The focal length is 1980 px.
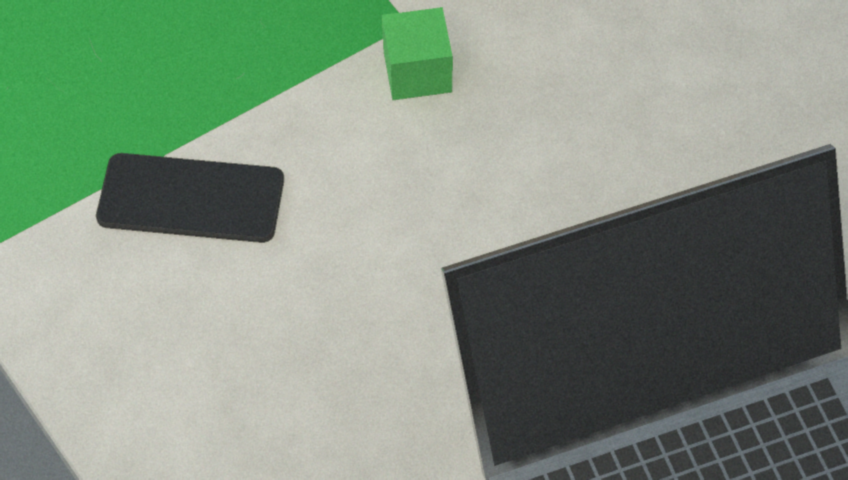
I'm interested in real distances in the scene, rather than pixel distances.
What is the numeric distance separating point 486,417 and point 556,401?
5.8cm

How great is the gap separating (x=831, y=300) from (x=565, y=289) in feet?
0.763

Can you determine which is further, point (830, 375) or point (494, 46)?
point (494, 46)

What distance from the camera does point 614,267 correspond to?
1.502 m

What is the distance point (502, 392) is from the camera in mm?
1524

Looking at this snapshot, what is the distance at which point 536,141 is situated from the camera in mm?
1738

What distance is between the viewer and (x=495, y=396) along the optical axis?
4.999ft

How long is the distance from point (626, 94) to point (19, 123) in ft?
1.766

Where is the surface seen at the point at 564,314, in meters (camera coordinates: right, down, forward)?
(0.107, 0.057, 1.508)

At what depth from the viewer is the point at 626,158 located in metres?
1.728

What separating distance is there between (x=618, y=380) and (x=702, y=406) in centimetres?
8.3

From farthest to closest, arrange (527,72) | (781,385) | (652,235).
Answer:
(527,72), (781,385), (652,235)

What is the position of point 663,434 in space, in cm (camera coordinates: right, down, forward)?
(19.0, 15.5, 157.6)

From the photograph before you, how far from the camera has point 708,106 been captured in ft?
5.760

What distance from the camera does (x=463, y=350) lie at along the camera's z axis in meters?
1.496

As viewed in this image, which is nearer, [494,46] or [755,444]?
[755,444]

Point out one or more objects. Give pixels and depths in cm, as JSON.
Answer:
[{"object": "cube", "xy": [417, 53], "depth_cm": 172.1}]

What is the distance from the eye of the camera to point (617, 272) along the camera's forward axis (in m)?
1.505
